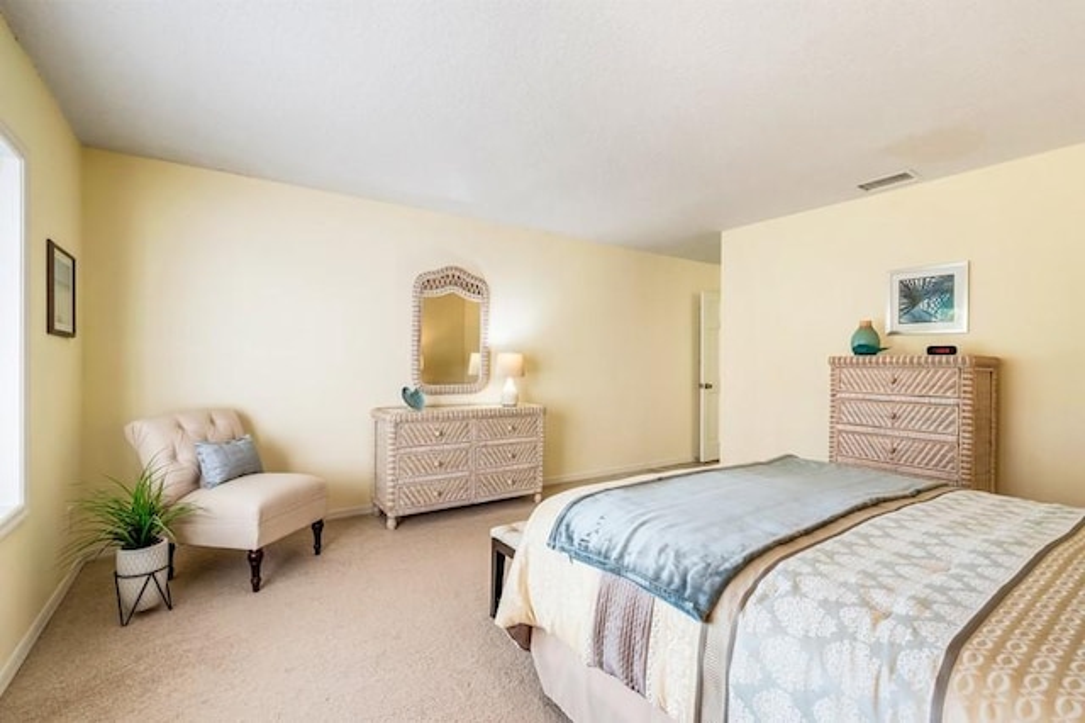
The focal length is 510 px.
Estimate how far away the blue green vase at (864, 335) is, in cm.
337.5
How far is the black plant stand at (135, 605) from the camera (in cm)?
232.2
